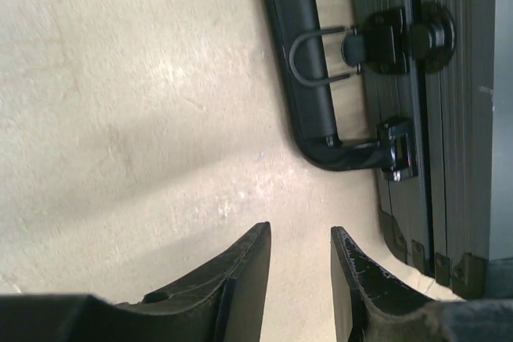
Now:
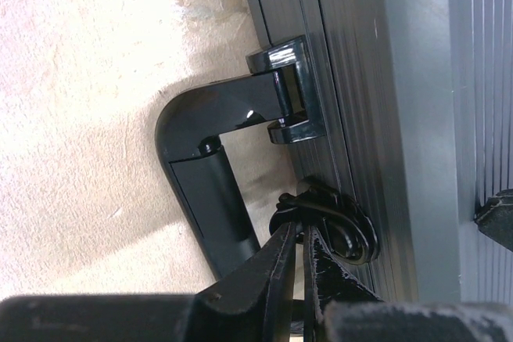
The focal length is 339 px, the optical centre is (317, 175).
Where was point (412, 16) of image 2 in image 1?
out of view
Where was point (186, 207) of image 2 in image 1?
[276, 20]
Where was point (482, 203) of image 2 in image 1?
moved
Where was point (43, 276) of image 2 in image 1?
[161, 59]
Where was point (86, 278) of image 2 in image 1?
[190, 72]
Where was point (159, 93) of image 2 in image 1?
out of view
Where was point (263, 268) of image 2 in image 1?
on the gripper
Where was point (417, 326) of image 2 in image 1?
on the gripper
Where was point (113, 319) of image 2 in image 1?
on the gripper
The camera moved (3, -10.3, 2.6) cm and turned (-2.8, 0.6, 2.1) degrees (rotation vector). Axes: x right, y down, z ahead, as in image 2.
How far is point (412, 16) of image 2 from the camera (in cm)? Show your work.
Same point in image 1: out of view, so can't triangulate
Depth by eye ≈ 8.2 cm
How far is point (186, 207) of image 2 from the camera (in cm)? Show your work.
Same point in image 1: (276, 20)
Lens distortion: small
Without the rotation = (276, 20) rotated by (2.8, -0.6, -2.1) degrees = (265, 1)
Parallax in y = 1 - 207 = -206 px
Pixels from centre = 1 - 175 = -174 px
Depth = (focal length × move down - pixels from centre × move ahead) / parallax = (339 × (-10.3) - (-174) × 2.6) / (-206) = (-3491.7 - (-452.4)) / (-206) = -3039.3 / (-206) = 14.8 cm
